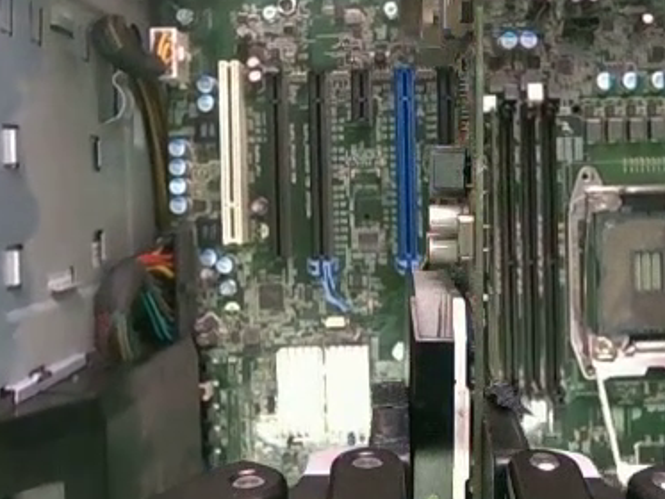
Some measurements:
[INFO] measured depth of the point at x=573, y=168: 12.9 in
[INFO] excess range of the point at x=649, y=43 relative to the point at x=16, y=432: 3.7 in
[INFO] true distance the point at x=316, y=113 to the point at x=16, y=432: 7.1 in
[INFO] depth of the point at x=152, y=43: 12.5 in
[INFO] depth of the point at x=316, y=113: 13.1 in
